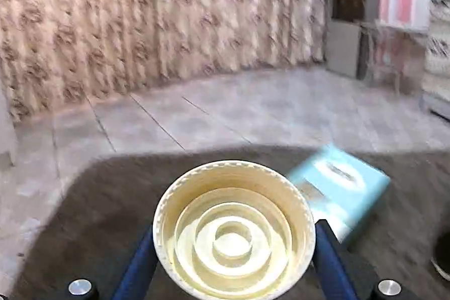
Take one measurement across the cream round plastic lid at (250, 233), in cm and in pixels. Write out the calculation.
Actual size ~ 5.9 cm
Edges: (153, 233), (315, 233)
Apparent size = 315 - 153 = 162 px
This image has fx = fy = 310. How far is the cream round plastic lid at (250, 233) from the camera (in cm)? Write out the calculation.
Distance from the camera = focal length * actual size / apparent size = 310 * 5.9 / 162 = 11.3 cm
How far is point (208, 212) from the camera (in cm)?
12.3
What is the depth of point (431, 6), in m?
1.641
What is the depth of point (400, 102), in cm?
209.8
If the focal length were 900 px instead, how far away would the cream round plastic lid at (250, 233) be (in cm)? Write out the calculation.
Distance from the camera = focal length * actual size / apparent size = 900 * 5.9 / 162 = 32.8 cm
